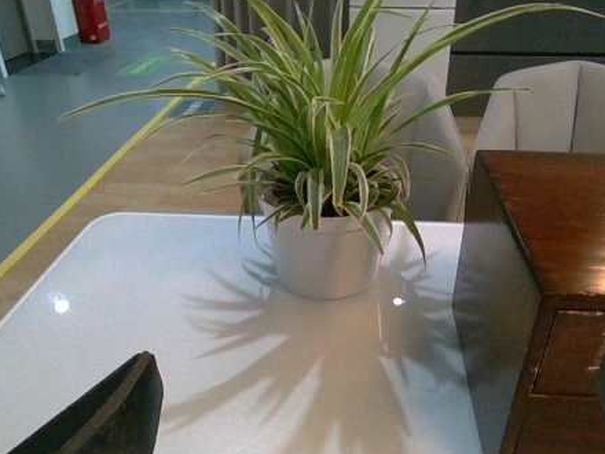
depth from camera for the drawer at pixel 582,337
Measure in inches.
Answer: The camera is 14.5 inches from the drawer at pixel 582,337.
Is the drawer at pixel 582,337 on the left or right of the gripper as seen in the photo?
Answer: Going by the photo, right.
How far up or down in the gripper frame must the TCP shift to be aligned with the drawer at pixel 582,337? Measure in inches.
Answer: The up/down move of the end effector in its own frame that lines it up with the drawer at pixel 582,337 is 6.5 inches down.
